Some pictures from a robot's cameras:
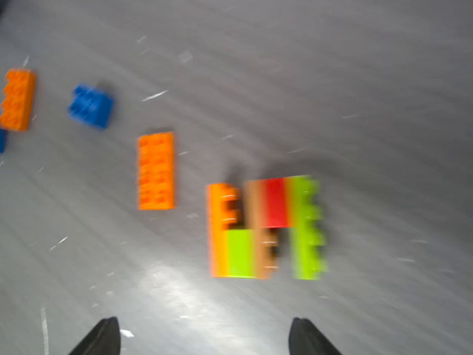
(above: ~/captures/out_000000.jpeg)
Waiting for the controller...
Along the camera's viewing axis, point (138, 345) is 22.8cm out.
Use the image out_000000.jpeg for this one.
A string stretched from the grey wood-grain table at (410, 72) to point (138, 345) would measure 30.3cm.
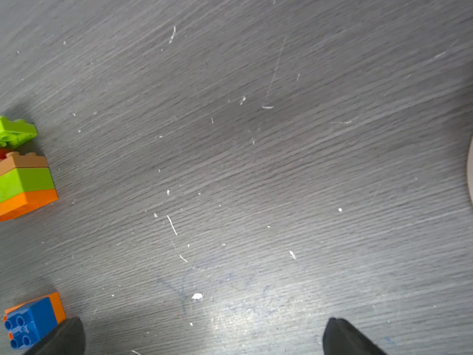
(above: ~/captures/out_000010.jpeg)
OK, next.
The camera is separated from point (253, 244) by 18.8cm.
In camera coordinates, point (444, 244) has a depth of 16.5cm.
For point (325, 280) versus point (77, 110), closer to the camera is point (325, 280).
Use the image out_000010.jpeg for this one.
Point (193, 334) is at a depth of 20.2cm.
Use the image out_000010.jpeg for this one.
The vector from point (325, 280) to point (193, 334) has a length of 11.1cm.
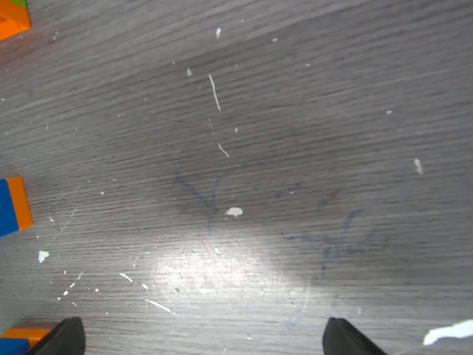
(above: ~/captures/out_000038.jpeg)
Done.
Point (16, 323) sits 17.6cm from the camera.
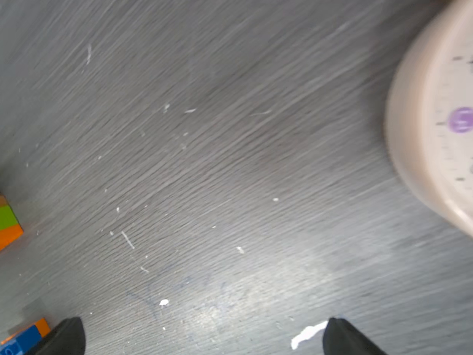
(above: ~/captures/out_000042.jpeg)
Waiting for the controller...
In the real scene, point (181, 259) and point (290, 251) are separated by 8.2cm, point to point.
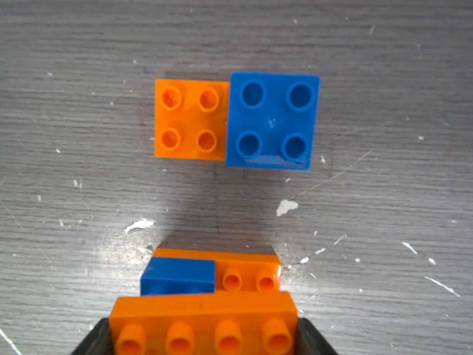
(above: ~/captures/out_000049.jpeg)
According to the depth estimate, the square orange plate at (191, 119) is 10.9cm from the camera.
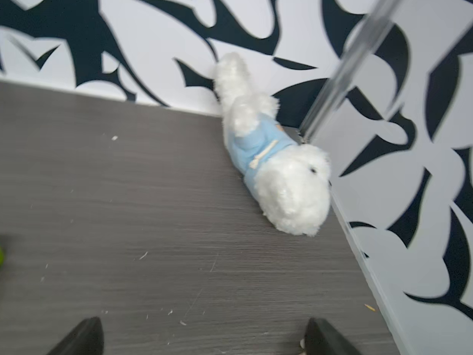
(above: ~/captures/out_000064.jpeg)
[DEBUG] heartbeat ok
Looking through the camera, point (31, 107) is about 42.6cm away.
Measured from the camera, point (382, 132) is 47.1cm away.
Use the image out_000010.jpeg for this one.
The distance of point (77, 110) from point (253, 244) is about 18.2cm.
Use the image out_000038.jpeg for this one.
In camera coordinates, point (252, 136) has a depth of 12.3cm.
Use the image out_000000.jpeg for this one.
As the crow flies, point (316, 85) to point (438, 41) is 7.9cm.
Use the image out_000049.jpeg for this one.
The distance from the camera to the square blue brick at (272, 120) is 9.2cm.
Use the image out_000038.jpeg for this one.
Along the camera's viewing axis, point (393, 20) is 10.7cm out.
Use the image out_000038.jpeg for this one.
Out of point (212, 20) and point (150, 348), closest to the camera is point (212, 20).
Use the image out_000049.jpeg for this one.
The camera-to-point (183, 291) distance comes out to 10.4cm.
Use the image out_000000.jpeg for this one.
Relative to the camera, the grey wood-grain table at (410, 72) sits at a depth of 19.2cm.
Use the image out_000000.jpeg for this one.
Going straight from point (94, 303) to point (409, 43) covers 33.9cm.
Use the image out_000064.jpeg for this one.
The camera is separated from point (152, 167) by 41.3cm.
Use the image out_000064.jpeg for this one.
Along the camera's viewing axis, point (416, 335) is 39.6cm out.
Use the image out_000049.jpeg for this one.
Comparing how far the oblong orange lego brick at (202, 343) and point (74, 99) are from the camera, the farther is point (74, 99).
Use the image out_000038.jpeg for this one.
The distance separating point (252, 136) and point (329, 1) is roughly 5.9cm.
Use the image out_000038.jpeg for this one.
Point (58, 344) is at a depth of 7.5cm.
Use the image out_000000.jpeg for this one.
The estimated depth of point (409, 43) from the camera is 19.4cm.
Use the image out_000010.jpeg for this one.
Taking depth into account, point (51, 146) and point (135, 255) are 12.3cm apart.
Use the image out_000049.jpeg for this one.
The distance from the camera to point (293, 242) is 13.1cm.
